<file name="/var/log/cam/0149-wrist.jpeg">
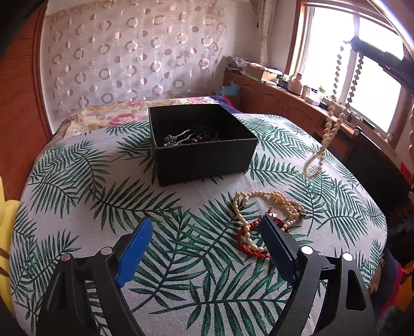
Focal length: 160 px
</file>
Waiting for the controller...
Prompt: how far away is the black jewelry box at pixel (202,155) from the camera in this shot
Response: approx. 0.180 m

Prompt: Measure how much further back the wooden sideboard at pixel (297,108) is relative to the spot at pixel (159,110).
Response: approx. 0.942 m

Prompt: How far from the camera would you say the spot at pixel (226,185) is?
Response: approx. 0.209 m

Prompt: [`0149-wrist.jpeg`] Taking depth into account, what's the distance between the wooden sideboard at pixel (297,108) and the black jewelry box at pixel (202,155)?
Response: approx. 1.434 m

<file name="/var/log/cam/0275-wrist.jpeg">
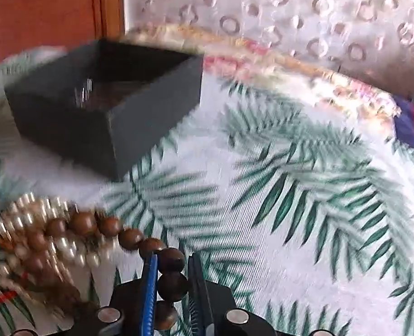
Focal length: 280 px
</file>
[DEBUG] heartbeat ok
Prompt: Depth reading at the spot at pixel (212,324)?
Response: approx. 0.075 m

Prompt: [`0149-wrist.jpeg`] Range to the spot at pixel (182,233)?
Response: approx. 0.153 m

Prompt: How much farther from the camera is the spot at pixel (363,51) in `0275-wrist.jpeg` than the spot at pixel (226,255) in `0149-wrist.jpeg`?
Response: 1.506 m

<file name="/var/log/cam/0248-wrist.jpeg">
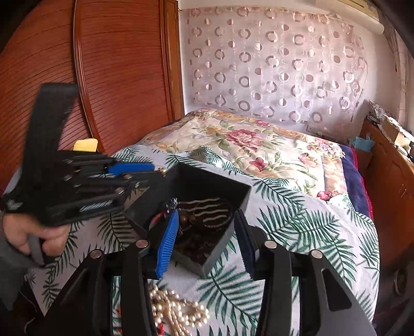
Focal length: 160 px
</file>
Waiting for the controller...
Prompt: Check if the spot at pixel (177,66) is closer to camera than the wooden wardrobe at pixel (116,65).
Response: no

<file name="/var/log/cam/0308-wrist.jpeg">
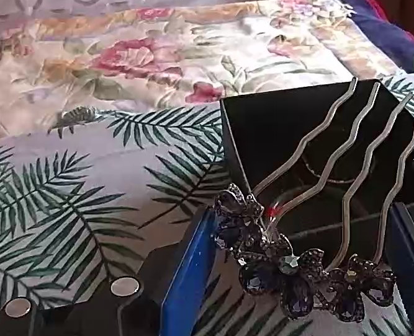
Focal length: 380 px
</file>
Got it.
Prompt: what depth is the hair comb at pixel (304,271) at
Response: approx. 0.113 m

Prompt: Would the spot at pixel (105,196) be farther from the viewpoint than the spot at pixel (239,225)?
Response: yes

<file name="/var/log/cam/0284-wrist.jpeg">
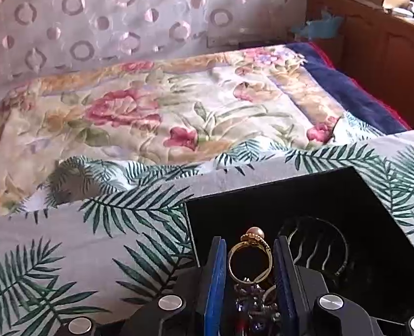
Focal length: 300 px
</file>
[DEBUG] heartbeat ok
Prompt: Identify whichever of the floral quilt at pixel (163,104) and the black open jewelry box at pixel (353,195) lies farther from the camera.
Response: the floral quilt

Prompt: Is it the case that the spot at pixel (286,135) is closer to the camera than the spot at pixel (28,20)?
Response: yes

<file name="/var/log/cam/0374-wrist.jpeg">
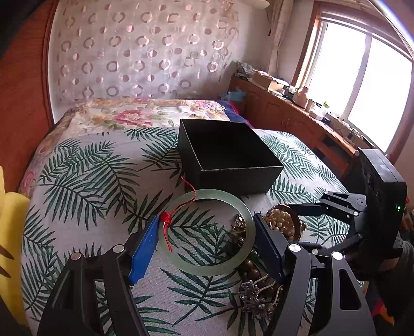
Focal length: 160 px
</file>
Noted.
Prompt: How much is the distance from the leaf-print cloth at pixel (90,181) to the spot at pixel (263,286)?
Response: approx. 0.264 m

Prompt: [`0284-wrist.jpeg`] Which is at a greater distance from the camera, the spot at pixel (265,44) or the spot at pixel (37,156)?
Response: the spot at pixel (265,44)

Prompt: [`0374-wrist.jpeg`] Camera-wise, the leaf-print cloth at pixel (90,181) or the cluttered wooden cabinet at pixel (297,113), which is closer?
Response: the leaf-print cloth

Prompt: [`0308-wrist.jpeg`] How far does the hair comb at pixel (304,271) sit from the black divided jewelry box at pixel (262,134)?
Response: approx. 0.185 m

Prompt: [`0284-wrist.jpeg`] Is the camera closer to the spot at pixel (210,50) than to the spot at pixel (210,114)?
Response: no

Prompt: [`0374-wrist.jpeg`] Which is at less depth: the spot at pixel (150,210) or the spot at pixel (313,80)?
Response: the spot at pixel (150,210)

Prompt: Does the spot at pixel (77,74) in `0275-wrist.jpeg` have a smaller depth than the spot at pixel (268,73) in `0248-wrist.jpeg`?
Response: yes

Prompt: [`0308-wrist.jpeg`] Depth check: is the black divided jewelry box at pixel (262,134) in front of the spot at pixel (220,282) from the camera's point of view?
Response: no

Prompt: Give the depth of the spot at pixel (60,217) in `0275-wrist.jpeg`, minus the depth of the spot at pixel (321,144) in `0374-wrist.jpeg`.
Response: -0.945 m

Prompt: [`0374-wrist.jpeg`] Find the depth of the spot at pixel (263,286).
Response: approx. 0.131 m

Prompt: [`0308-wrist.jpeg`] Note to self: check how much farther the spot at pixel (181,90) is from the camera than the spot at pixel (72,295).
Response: approx. 0.693 m

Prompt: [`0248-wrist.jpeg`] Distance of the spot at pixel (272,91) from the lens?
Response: approx. 1.613 m

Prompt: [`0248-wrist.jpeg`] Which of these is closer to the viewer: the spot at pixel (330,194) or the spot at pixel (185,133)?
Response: the spot at pixel (330,194)

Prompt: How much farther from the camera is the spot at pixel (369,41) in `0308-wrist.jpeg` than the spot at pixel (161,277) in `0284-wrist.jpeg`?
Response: 0.882 m

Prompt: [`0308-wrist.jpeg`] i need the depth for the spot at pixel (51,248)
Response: approx. 0.259 m

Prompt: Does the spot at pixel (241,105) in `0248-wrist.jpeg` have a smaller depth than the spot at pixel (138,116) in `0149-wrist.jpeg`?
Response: no

